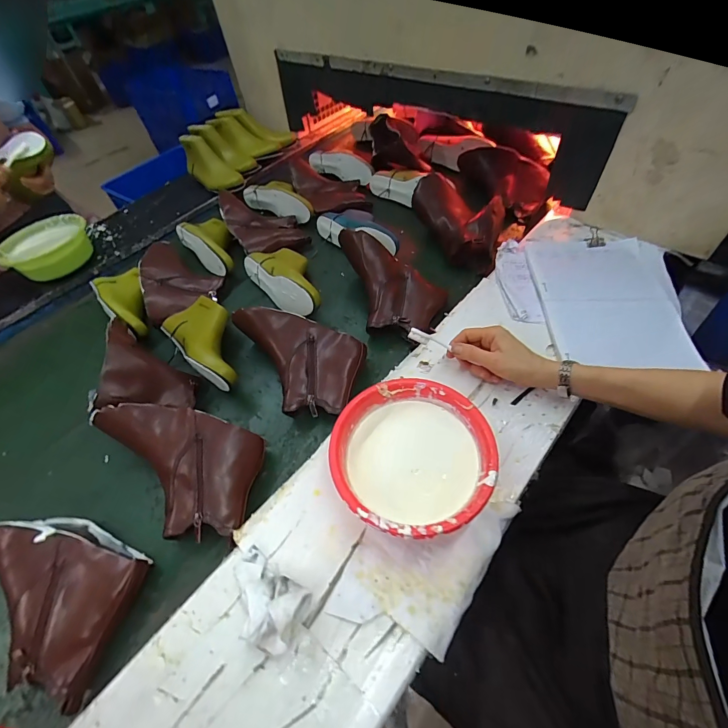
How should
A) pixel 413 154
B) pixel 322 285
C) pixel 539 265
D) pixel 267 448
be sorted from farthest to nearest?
pixel 413 154
pixel 322 285
pixel 539 265
pixel 267 448

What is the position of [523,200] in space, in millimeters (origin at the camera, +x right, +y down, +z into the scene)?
(364, -372, 849)

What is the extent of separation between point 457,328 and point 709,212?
448 mm

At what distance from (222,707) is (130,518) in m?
0.281

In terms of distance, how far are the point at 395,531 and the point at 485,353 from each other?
0.913 feet

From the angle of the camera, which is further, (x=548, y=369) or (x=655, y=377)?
(x=548, y=369)

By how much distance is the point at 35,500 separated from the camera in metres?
0.559

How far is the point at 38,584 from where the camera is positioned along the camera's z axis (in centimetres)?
44.9

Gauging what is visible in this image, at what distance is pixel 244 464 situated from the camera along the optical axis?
0.504m

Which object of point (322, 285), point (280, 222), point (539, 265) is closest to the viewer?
point (539, 265)

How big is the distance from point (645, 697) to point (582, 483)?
0.343m

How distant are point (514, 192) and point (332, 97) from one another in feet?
2.071

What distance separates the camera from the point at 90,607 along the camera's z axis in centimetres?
43.4

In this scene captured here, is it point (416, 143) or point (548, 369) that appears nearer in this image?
point (548, 369)

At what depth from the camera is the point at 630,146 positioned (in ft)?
2.101

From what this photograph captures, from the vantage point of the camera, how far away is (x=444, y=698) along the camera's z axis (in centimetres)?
43.2

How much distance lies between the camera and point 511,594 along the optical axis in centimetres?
46.3

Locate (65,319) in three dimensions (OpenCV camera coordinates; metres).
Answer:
(-0.656, -0.098, 0.809)

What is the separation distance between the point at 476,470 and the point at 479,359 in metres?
0.166

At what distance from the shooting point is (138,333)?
0.710 meters

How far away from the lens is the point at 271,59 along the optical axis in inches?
41.15

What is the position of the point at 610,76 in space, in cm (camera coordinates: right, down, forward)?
(37.3, -43.7, 56.7)

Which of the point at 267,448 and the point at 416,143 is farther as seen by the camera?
the point at 416,143
